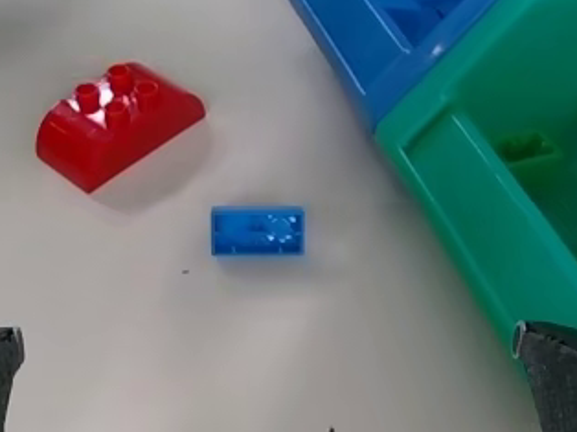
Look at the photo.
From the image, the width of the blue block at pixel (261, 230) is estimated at 1.6 cm.
